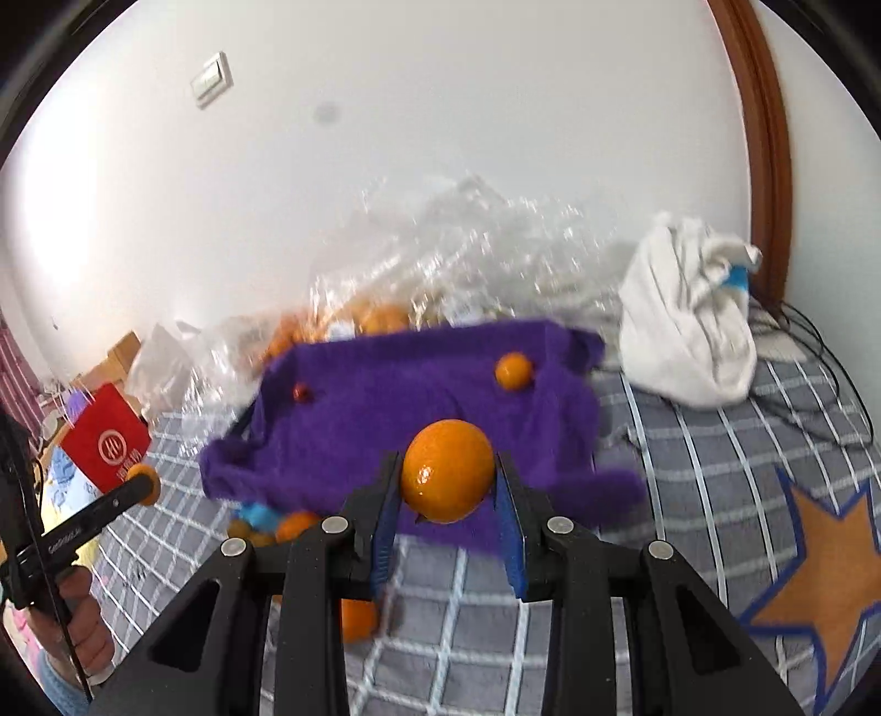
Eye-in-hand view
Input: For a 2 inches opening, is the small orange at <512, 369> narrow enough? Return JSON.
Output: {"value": true}
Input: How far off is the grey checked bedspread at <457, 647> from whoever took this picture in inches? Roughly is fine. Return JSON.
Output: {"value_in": 6}
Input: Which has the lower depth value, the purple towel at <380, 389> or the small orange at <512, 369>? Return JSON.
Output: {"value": "small orange"}
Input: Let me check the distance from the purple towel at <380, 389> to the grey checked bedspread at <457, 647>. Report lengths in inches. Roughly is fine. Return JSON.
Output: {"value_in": 10}
